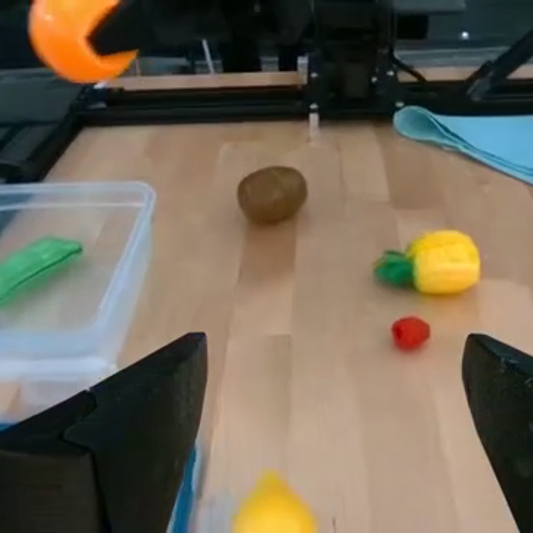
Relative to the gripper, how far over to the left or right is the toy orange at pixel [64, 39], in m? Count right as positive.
-0.135

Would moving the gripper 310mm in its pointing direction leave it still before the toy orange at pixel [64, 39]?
No.

